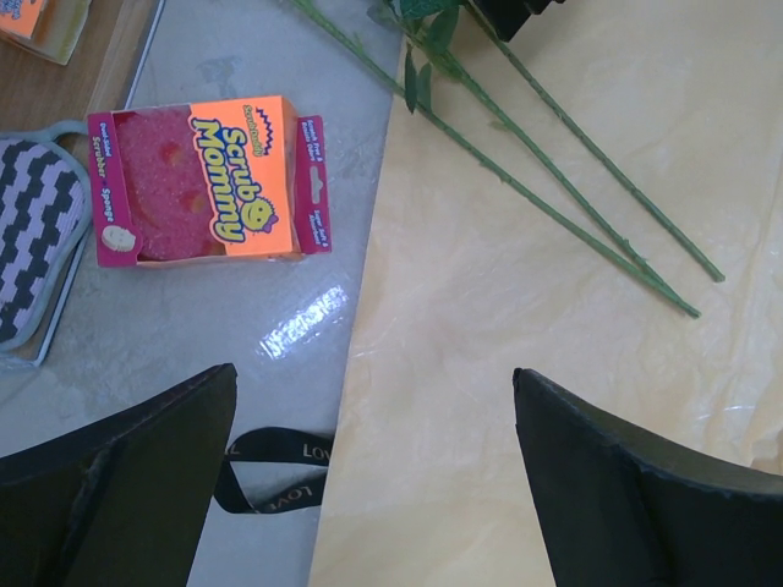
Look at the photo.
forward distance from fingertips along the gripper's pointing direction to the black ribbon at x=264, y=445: 71 mm.
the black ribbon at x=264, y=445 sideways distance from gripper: Left by 90 mm.
